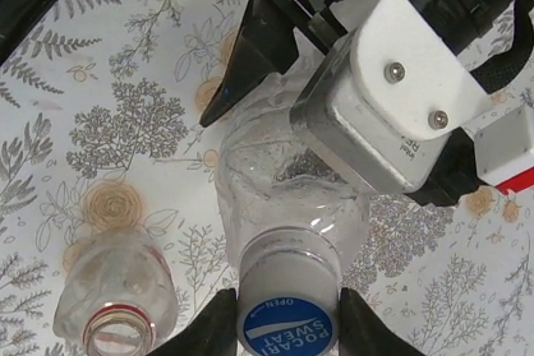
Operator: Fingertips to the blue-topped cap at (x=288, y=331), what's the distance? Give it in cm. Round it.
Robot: That's about 2 cm.
